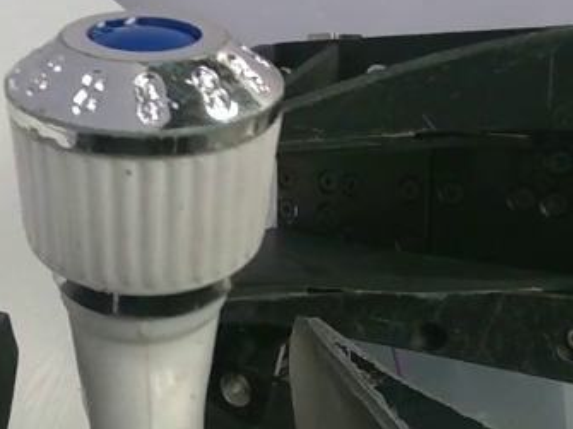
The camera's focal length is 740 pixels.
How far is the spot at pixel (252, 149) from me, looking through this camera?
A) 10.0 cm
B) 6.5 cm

A

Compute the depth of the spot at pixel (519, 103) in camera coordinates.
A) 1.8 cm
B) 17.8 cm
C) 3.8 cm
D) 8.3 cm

B

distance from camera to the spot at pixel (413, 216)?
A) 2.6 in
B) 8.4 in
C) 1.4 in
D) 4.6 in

B

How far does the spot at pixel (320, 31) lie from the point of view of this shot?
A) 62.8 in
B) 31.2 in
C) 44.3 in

B

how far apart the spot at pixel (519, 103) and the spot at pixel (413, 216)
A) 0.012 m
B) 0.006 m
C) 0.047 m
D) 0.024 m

C

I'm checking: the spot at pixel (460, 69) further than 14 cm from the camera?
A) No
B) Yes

B

